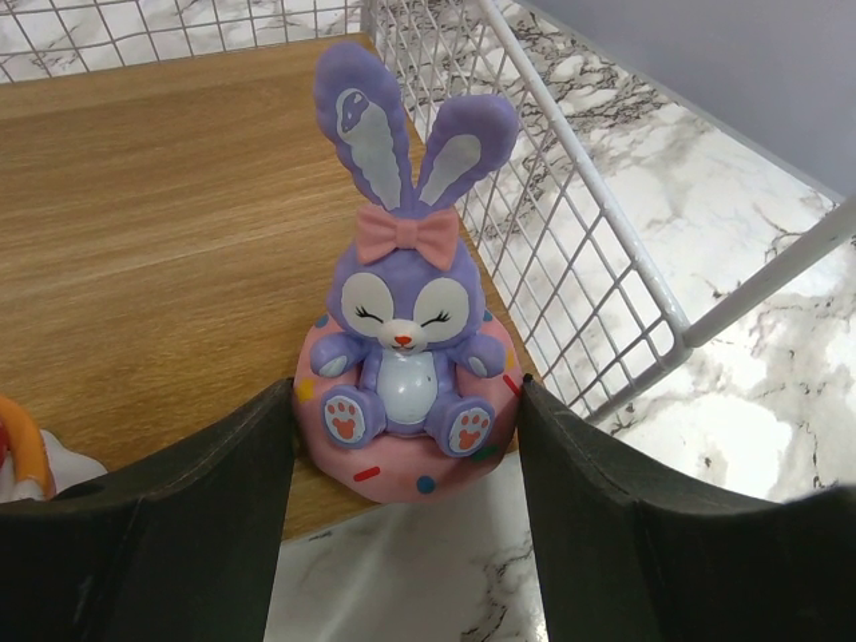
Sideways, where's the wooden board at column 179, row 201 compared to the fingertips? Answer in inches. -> Roughly 3.2 in left for the wooden board at column 179, row 201.
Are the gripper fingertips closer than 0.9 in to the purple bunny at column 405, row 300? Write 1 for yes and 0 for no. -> 0
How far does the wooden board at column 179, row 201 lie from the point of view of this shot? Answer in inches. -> Depth: 7.1 in.
